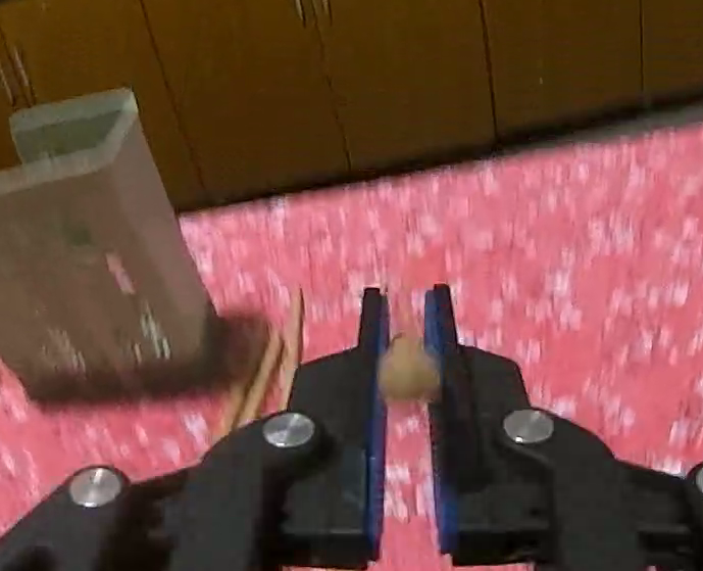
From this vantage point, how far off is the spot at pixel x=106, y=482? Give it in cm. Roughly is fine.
about 8 cm
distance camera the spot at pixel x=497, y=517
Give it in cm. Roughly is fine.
about 7 cm
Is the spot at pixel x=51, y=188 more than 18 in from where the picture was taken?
no
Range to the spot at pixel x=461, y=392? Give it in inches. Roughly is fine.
about 4 in
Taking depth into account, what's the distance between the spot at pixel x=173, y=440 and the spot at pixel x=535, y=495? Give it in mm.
about 259 mm
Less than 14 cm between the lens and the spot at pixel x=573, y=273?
no
